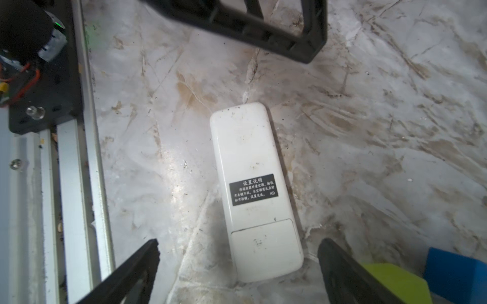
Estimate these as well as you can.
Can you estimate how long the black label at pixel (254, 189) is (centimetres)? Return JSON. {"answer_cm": 3.7}
